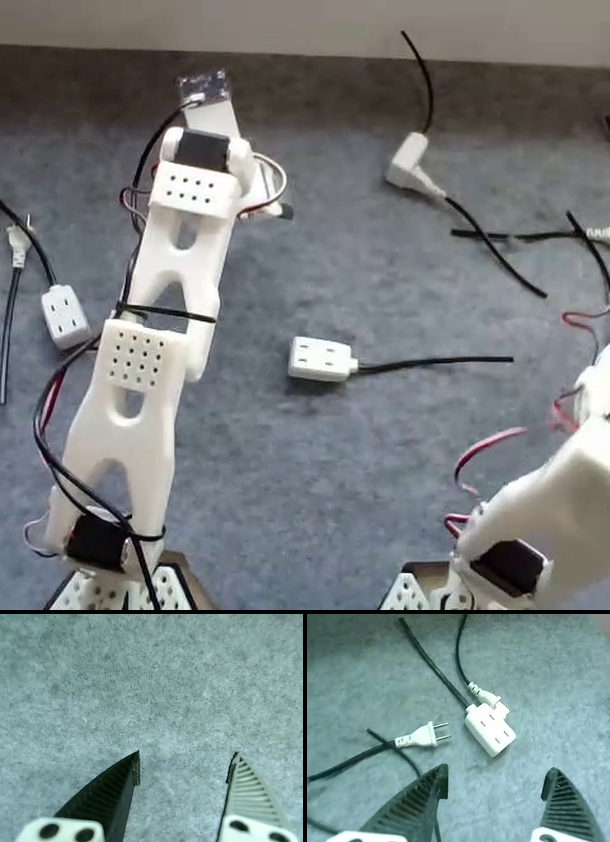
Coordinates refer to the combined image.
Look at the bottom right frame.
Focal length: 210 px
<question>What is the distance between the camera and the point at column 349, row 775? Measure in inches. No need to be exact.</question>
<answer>Close to 8 in.</answer>
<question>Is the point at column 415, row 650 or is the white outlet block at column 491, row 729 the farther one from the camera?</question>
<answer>Probably the point at column 415, row 650.</answer>
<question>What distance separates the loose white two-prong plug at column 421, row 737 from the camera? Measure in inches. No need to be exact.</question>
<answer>8 in or so.</answer>
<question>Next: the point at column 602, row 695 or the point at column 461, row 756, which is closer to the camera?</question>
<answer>the point at column 461, row 756</answer>
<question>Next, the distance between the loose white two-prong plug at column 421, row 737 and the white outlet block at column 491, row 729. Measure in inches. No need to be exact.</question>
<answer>Straight line: 3 in.</answer>
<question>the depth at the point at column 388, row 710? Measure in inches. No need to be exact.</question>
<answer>I'd say 9 in.</answer>
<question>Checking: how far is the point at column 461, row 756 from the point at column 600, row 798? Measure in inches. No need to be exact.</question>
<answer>6 in</answer>
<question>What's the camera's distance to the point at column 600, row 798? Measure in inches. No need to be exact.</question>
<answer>Maybe 9 in.</answer>
